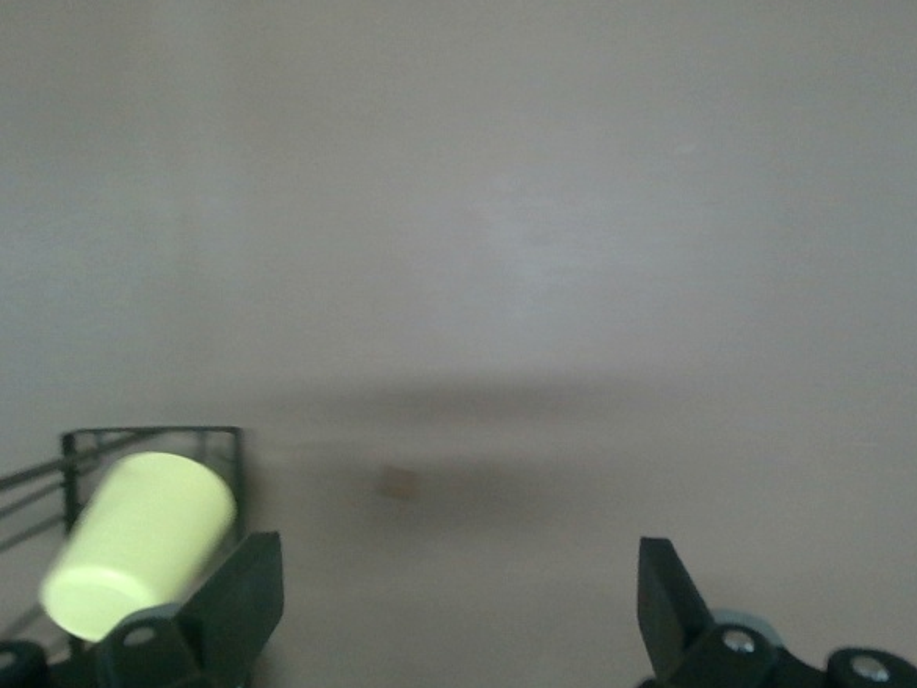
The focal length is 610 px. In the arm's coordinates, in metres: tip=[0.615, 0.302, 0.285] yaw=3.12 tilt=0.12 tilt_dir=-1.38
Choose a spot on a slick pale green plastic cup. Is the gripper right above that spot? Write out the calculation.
Slick pale green plastic cup: pixel (159, 514)
Where the gripper would land: (497, 408)
Error right in the image: about -0.189 m
Error up in the image: about -0.043 m
Image right, in the arm's axes = (cos(yaw), sin(yaw)) = (cos(3.12), sin(3.12)) = (-1.000, 0.022)
Image up, in the arm's axes = (-sin(yaw), cos(yaw)) = (-0.022, -1.000)
Move = error right * image right + error up * image up = -0.189 * (-1.000, 0.022) + (-0.043) * (-0.022, -1.000) = (0.190, 0.039) m
Goal = tip + move = (0.615, 0.302) + (0.190, 0.039) = (0.805, 0.341) m
Length of the move = sqrt(0.190^2 + 0.039^2) = 0.194 m
Lined up (within 0.02 m)? 0.194 >= 0.02, so no
